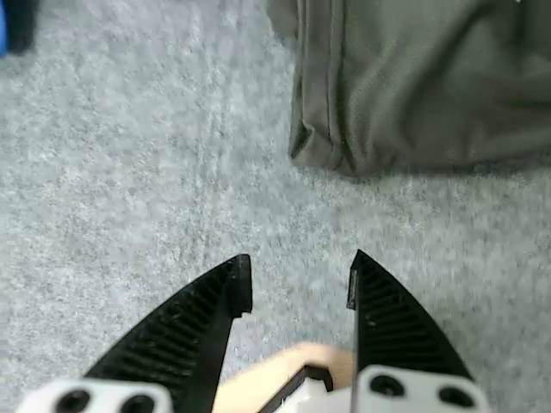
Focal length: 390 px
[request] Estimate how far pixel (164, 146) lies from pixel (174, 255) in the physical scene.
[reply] 0.057 m
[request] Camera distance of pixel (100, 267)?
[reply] 0.213 m
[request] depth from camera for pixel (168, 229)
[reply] 0.204 m
